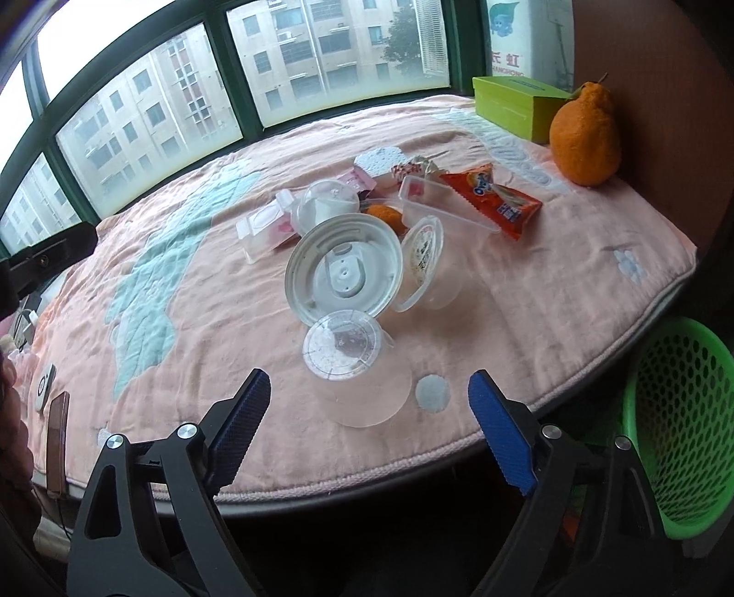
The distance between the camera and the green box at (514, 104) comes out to 35.2 centimetres.
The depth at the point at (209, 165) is 56.2 centimetres.
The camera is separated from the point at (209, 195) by 44.6 centimetres.
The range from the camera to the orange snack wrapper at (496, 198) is 21.9 centimetres.
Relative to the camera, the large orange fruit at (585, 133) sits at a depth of 21.9 centimetres.
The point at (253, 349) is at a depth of 20.9 centimetres.
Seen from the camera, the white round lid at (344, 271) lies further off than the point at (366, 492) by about 8.0 centimetres.
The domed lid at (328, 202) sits 24.7 centimetres from the camera.
